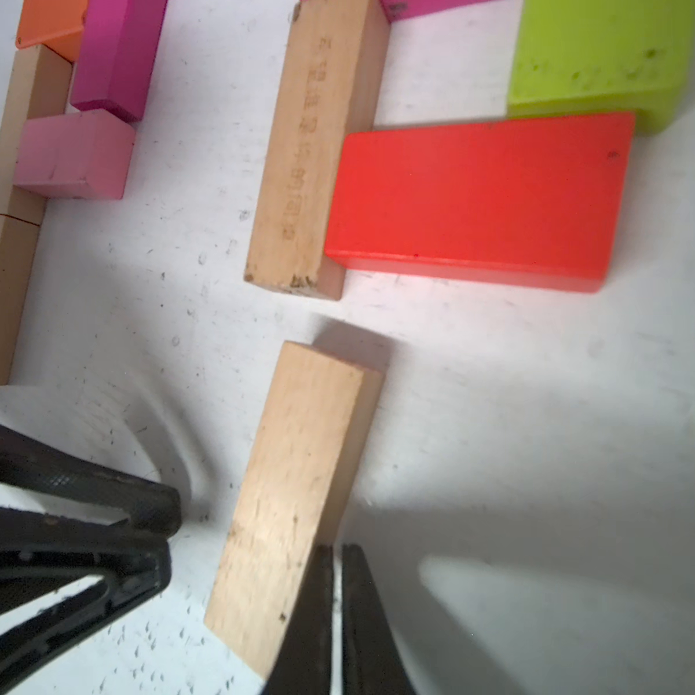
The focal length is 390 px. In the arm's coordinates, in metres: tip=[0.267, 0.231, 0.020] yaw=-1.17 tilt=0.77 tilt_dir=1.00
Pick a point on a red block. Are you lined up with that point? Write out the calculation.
Red block: pixel (481, 198)
Spot straight below the gripper: (352, 554)
Offset right in the image ≈ 0.038 m
Offset up in the image ≈ 0.076 m
Image right, in the arm's axes = (cos(yaw), sin(yaw)) = (cos(-1.17), sin(-1.17)) = (0.390, -0.921)
Image up, in the arm's axes = (-sin(yaw), cos(yaw)) = (0.921, 0.390)
Move = offset right × image right + offset up × image up = 0.038 × (0.390, -0.921) + 0.076 × (0.921, 0.390) = (0.085, -0.005) m
New position = tip + move = (0.267, 0.231) + (0.085, -0.005) = (0.352, 0.226) m
Length of the move = √(0.085² + (-0.005)²) = 0.085 m
Lined up (within 0.02 m)? 0.085 ≥ 0.02, so no
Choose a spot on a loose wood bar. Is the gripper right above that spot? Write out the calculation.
Loose wood bar: pixel (299, 480)
Spot straight below the gripper: (352, 554)
Offset right in the image ≈ -0.008 m
Offset up in the image ≈ 0.019 m
Image right, in the arm's axes = (cos(yaw), sin(yaw)) = (cos(-1.17), sin(-1.17)) = (0.390, -0.921)
Image up, in the arm's axes = (-sin(yaw), cos(yaw)) = (0.921, 0.390)
Move = offset right × image right + offset up × image up = -0.008 × (0.390, -0.921) + 0.019 × (0.921, 0.390) = (0.014, 0.015) m
New position = tip + move = (0.267, 0.231) + (0.014, 0.015) = (0.281, 0.246) m
Length of the move = √(0.014² + 0.015²) = 0.021 m
Lined up (within 0.02 m)? 0.021 ≥ 0.02, so no
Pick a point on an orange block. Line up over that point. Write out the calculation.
Orange block: pixel (49, 23)
Spot straight below the gripper: (352, 554)
Offset right in the image ≈ -0.139 m
Offset up in the image ≈ 0.194 m
Image right, in the arm's axes = (cos(yaw), sin(yaw)) = (cos(-1.17), sin(-1.17)) = (0.390, -0.921)
Image up, in the arm's axes = (-sin(yaw), cos(yaw)) = (0.921, 0.390)
Move = offset right × image right + offset up × image up = -0.139 × (0.390, -0.921) + 0.194 × (0.921, 0.390) = (0.124, 0.204) m
New position = tip + move = (0.267, 0.231) + (0.124, 0.204) = (0.391, 0.435) m
Length of the move = √(0.124² + 0.204²) = 0.239 m
Lined up before moving (within 0.02 m)? 0.239 ≥ 0.02, so no
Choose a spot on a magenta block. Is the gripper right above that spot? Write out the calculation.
Magenta block: pixel (117, 54)
Spot straight below the gripper: (352, 554)
Offset right in the image ≈ -0.088 m
Offset up in the image ≈ 0.158 m
Image right, in the arm's axes = (cos(yaw), sin(yaw)) = (cos(-1.17), sin(-1.17)) = (0.390, -0.921)
Image up, in the arm's axes = (-sin(yaw), cos(yaw)) = (0.921, 0.390)
Move = offset right × image right + offset up × image up = -0.088 × (0.390, -0.921) + 0.158 × (0.921, 0.390) = (0.111, 0.143) m
New position = tip + move = (0.267, 0.231) + (0.111, 0.143) = (0.378, 0.374) m
Length of the move = √(0.111² + 0.143²) = 0.181 m
Lined up (within 0.02 m)? 0.181 ≥ 0.02, so no
